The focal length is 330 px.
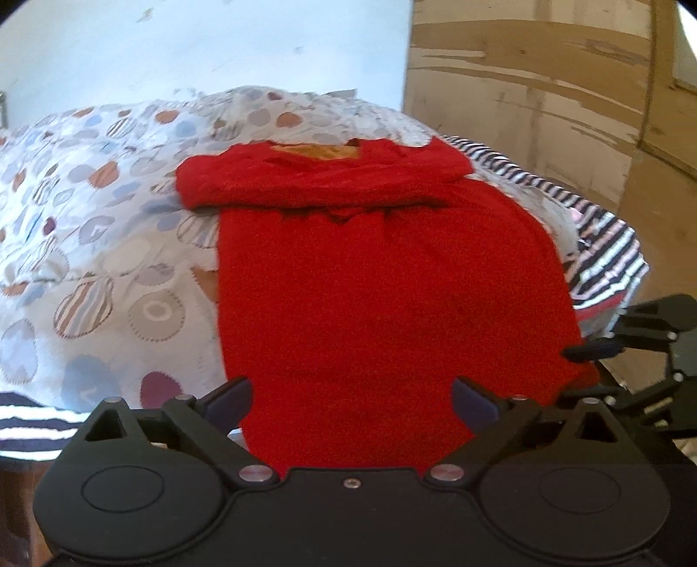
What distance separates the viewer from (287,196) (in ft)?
1.335

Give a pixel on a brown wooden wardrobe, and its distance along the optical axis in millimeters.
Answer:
[566,87], 721 millimeters

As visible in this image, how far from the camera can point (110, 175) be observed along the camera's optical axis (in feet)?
1.463

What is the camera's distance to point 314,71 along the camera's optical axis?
1356 millimetres

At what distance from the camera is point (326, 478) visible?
59 mm

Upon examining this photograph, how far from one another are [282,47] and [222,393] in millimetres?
1716

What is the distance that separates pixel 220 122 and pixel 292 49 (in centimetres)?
98.7

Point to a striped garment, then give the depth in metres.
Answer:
(600, 253), 0.566 metres

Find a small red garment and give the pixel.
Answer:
(384, 284)

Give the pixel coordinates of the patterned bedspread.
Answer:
(87,244)

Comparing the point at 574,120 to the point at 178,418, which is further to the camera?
the point at 574,120

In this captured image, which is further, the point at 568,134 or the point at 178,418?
the point at 568,134

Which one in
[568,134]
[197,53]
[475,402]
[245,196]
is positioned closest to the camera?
[475,402]

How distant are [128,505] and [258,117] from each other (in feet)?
2.875

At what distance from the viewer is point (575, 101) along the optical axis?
2.334 ft

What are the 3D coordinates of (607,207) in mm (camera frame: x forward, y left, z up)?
(733, -771, 283)

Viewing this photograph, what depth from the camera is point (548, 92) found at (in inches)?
31.31

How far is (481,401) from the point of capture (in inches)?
4.35

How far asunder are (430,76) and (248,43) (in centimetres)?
92.1

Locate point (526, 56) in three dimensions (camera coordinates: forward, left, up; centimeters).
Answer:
(80.6, -63.1, 88.6)

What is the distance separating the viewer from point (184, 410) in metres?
0.085
